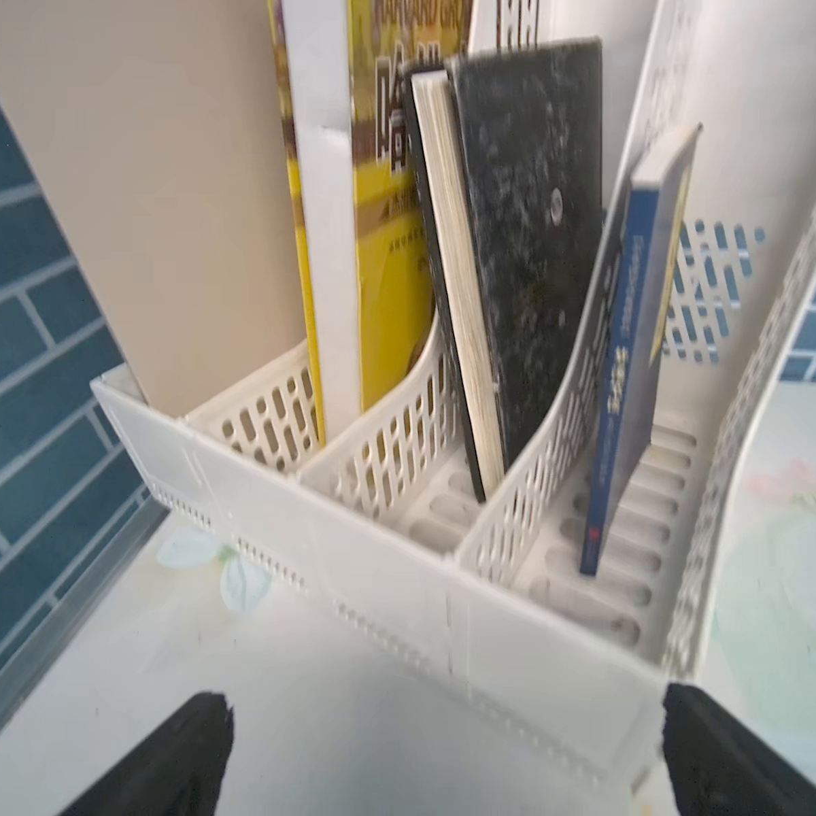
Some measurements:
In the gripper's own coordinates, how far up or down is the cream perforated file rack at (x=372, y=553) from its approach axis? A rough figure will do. Down: 37 mm.
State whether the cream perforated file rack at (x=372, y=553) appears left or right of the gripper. Left.
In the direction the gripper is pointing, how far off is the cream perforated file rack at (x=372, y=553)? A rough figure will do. About 82 mm.
